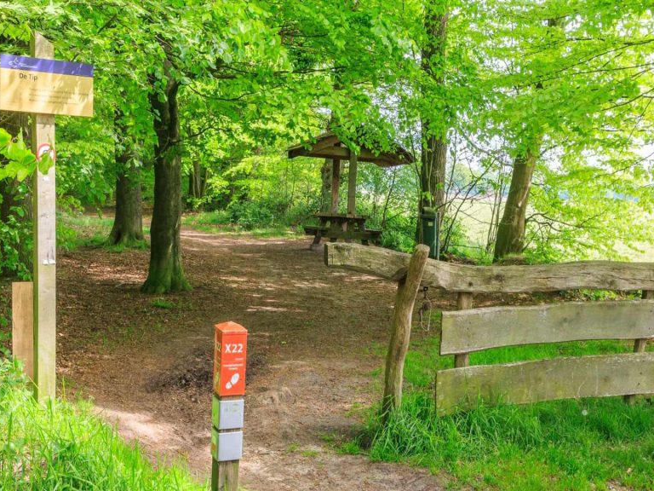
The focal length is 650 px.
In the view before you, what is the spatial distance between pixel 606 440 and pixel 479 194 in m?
9.46

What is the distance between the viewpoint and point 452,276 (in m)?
5.09

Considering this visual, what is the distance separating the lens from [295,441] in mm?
5231

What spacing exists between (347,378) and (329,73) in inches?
180

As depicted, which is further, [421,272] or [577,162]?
[577,162]

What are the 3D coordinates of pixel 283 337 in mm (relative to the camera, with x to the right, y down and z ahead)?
(-580, 1241, 8815)

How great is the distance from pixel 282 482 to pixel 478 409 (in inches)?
64.5

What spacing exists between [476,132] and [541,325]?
6146mm

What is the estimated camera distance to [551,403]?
215 inches

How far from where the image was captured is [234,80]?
8600 millimetres

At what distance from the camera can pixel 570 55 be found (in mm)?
8130

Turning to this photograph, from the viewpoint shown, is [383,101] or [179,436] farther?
[383,101]

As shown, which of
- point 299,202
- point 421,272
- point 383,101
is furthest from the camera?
point 299,202

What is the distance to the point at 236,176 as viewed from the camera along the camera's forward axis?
29.5 m

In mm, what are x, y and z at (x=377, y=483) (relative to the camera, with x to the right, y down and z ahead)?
(344, 1611, 4372)

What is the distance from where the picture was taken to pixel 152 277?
11.3 meters

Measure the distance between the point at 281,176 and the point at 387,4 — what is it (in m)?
16.6

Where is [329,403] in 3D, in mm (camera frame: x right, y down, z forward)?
(22, 1487, 6099)

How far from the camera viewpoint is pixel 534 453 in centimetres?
470

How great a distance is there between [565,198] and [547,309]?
9879 millimetres

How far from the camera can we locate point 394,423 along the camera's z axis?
4927 millimetres

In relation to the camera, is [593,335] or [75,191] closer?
[593,335]

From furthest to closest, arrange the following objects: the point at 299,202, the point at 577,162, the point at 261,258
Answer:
1. the point at 299,202
2. the point at 261,258
3. the point at 577,162
